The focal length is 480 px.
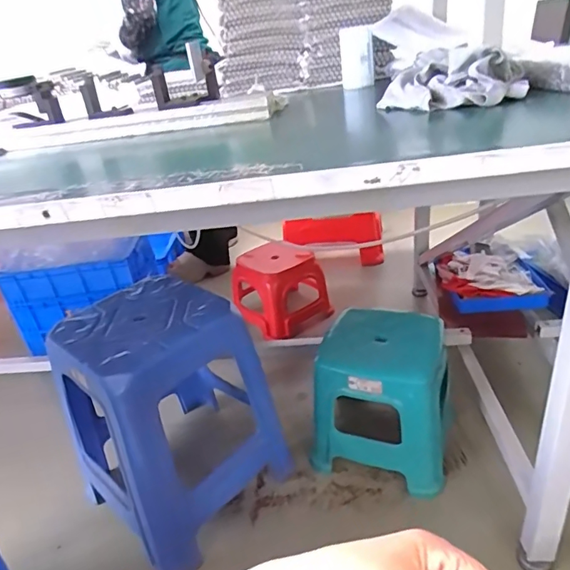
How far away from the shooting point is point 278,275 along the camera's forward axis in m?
1.455

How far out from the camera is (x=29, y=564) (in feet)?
3.095

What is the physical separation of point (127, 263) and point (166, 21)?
0.725m

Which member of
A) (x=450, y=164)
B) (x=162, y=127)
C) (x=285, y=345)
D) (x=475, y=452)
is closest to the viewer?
(x=450, y=164)

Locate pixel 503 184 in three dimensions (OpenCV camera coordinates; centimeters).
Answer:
(22.6, -10.3, 49.6)

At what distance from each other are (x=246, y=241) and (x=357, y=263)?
49.6 centimetres

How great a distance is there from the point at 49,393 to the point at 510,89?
1.267 metres

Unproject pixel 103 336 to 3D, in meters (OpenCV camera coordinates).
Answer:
(-0.327, 0.093, 0.859)

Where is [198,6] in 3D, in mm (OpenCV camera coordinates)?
(-260, -831, 1432)

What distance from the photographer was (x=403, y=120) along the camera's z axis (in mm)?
620

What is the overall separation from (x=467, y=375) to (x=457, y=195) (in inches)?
28.75

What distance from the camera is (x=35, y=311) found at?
148.8cm

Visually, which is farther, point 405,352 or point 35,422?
point 35,422

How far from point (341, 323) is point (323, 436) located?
0.246 m

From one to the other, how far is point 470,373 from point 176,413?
74.3cm

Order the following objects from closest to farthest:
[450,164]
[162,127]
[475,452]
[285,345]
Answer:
[450,164], [162,127], [475,452], [285,345]

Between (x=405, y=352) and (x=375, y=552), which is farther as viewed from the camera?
(x=405, y=352)

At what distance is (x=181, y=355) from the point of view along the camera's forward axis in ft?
2.676

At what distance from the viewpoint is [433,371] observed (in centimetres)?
88.9

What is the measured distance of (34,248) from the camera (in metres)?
1.332

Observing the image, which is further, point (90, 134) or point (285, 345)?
point (285, 345)

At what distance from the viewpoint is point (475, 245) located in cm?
139.6

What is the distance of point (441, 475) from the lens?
987mm
